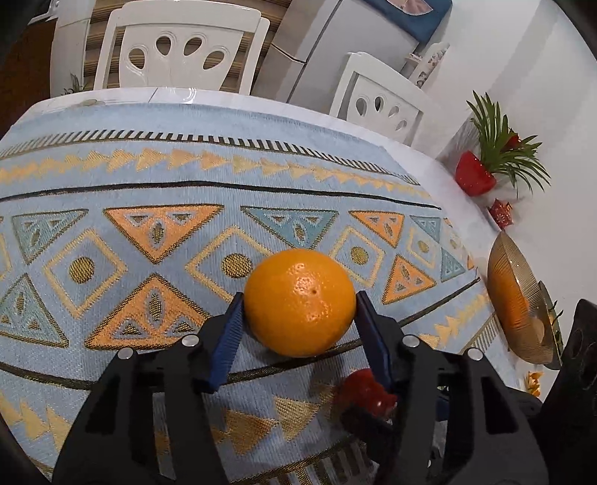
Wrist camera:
Prompt: depth of the orange at pixel 299,302
Answer in metres. Leave out the unit.
Response: 0.096

Prompt: please estimate depth for the worktop at pixel 187,194
Answer in metres. Leave out the unit.
Response: 0.148

Prompt: For this image, is the camera closer to the spot at 167,261 or not, when compared with the spot at 276,180? (yes/no)
Response: Yes.

Prompt: Give me the range from the camera to the spot at 265,195. Answer in metres. Leave out the unit.
Response: 0.179

Prompt: How far are the orange at pixel 299,302 and the spot at 203,175 from each other, in metres? Leave out the unit.
Response: 0.125

Prompt: hey which is further back, the spot at 203,175 or the spot at 407,213
Response: spot at 407,213

Prompt: Tell me how far into the scene the spot at 245,137 sits, measured from the camera. Answer in metres. Leave out the unit.
Response: 0.225

